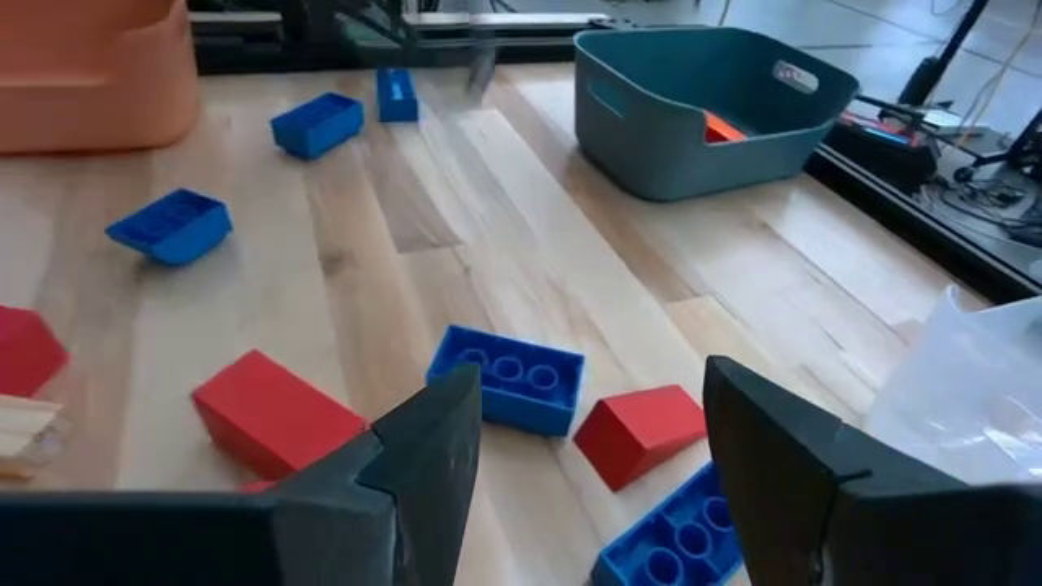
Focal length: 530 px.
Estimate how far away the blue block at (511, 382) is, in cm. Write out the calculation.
Real size ≈ 6.4 cm
Edges: (432, 364), (577, 398)
Size in pixels = √((577 − 432)² + (398 − 364)²) = 149 px
Depth = focal length × real size / size in pixels = 530 × 6.4 / 149 = 22.8 cm
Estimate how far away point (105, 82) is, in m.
0.33
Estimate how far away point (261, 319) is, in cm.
26.3
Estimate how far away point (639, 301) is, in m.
0.31
